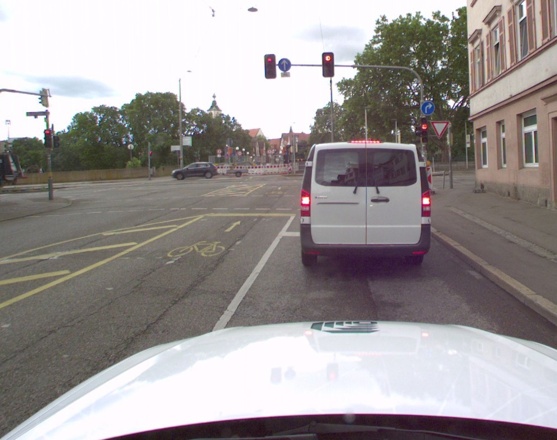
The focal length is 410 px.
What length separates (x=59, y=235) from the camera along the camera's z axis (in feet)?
33.5

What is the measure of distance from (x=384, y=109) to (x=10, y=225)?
34.5m

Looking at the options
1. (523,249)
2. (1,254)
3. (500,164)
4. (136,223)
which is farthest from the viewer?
(500,164)

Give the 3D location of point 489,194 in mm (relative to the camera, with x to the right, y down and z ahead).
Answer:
(8356, -942, 15021)

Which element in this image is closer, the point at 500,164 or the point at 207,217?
the point at 207,217

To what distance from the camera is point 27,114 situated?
19.4m

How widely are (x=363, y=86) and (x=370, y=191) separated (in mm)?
39370

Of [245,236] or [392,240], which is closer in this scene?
[392,240]

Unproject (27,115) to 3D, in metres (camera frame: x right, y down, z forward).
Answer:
(-10.79, -4.65, 19.37)

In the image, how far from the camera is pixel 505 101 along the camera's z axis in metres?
13.1

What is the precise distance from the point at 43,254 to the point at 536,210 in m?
11.4

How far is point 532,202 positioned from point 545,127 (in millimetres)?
2438

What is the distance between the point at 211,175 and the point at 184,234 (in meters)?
32.6

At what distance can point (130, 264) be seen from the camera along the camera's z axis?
696cm

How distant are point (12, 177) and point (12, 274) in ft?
126

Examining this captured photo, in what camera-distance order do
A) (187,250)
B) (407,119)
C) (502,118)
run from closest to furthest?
(187,250) → (502,118) → (407,119)

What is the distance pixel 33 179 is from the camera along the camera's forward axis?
47.8 meters

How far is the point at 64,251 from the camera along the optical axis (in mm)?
8213

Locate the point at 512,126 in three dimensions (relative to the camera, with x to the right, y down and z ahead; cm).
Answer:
(825, -319, 1296)

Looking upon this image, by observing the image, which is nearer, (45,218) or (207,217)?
(207,217)

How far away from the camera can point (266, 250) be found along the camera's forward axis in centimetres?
754

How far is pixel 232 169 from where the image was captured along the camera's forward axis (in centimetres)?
4280

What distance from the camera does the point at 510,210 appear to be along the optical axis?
10.8 m
